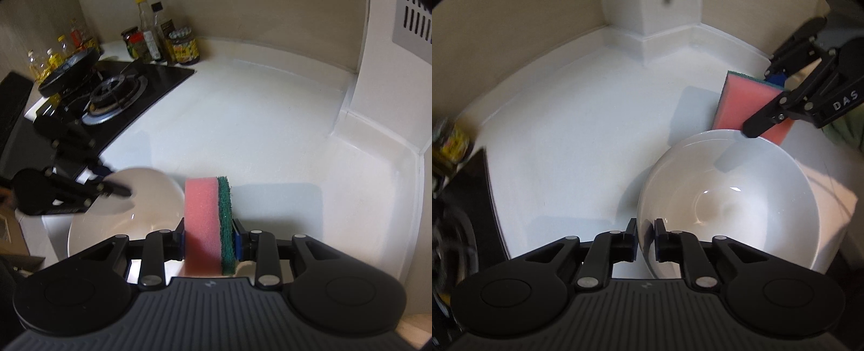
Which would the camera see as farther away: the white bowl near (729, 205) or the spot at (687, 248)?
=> the white bowl near (729, 205)
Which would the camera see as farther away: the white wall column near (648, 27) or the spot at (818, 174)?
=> the white wall column near (648, 27)
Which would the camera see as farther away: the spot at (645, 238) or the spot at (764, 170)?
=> the spot at (764, 170)
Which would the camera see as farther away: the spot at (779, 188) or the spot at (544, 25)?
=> the spot at (544, 25)
